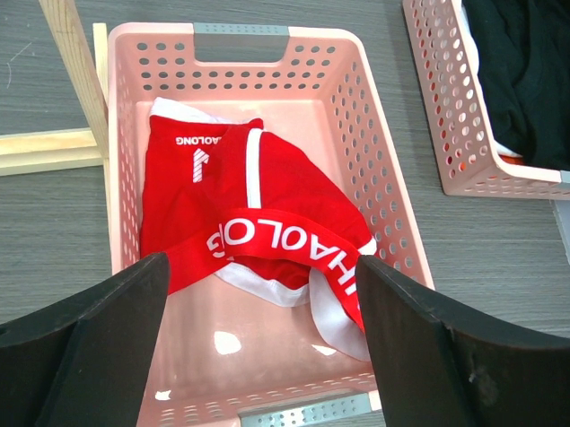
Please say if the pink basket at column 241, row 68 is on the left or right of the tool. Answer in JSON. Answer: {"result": "left"}
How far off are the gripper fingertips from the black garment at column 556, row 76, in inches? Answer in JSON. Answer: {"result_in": 17.1}
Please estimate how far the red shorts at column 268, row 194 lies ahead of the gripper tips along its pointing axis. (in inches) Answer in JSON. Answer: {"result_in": 4.3}
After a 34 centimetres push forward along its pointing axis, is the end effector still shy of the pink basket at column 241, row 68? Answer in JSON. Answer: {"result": false}
